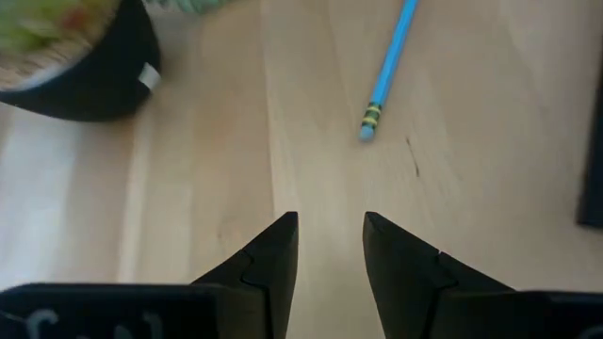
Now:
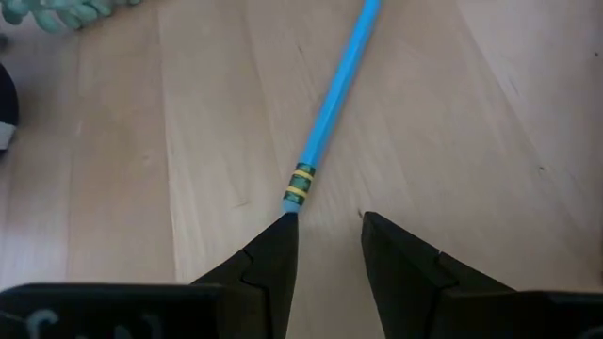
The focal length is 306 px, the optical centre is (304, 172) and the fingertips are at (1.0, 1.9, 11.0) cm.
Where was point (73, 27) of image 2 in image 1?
[198, 12]
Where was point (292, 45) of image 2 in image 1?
[359, 28]
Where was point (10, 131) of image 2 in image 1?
[157, 78]
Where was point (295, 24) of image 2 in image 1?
[361, 14]
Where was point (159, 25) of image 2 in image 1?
[261, 12]
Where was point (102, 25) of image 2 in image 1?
[217, 13]
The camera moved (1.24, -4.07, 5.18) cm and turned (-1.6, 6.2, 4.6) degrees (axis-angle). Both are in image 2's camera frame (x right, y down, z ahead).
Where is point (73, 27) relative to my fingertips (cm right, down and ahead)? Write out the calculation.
In image 1: (198, 12)
Lens distortion: small
With the camera's turn undone = (198, 12) rotated by (1.6, -6.2, -4.6) degrees = (143, 4)
Parallax in x = 143 - 73 = 70 px
Pixels from centre = 143 - 304 = -161 px
Depth = (focal length * move right - pixels from centre * move ahead) / parallax = (306 * 1.24 - (-161) * 5.18) / 70 = (379.44 - (-833.98)) / 70 = 1213.42 / 70 = 17.3 cm
Right of the camera ~ -13.3 cm
Down from the camera ~ -8.3 cm
From the fingertips = (right, down, depth) - fingertips = (-13.3, -8.3, 17.3) - (1.0, 1.9, 11.0) = (-14.3, -10.2, 6.3) cm
Between the fingers? no
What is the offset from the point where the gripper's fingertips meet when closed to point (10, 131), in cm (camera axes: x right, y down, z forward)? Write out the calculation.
In image 1: (157, 78)
Lens distortion: small
With the camera's turn undone = (157, 78) rotated by (1.6, -6.2, -4.6) degrees = (104, 77)
Parallax in x = 104 - 10 = 94 px
Pixels from centre = 104 - 304 = -200 px
Depth = (focal length * move right - pixels from centre * move ahead) / parallax = (306 * 1.24 - (-200) * 5.18) / 94 = (379.44 - (-1036)) / 94 = 1415.44 / 94 = 15.1 cm
Right of the camera ~ -14.7 cm
Down from the camera ~ -2.0 cm
From the fingertips = (right, down, depth) - fingertips = (-14.7, -2.0, 15.1) - (1.0, 1.9, 11.0) = (-15.7, -3.9, 4.1) cm
Between the fingers? no
